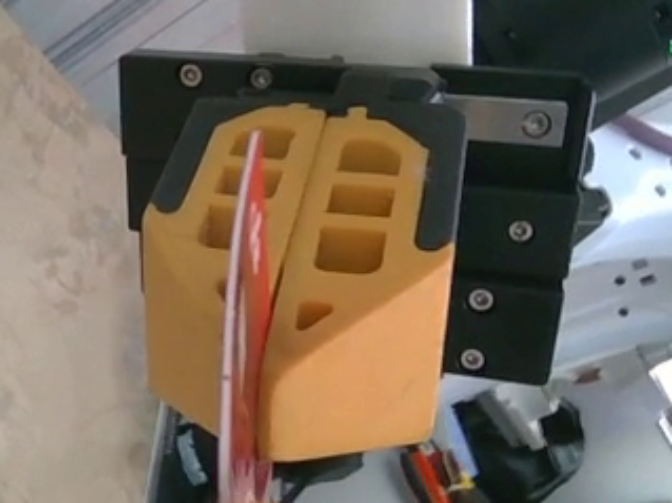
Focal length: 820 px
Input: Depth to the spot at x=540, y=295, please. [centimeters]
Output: 18.3 cm.
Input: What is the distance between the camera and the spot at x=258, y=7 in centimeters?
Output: 18.3 cm.
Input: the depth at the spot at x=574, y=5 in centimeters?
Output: 23.6 cm.
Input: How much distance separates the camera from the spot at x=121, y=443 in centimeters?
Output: 51.1 cm.
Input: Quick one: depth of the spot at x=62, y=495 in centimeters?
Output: 44.3 cm.
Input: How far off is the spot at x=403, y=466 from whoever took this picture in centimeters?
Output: 95.4 cm.
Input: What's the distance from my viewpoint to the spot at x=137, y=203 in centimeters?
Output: 19.0 cm.
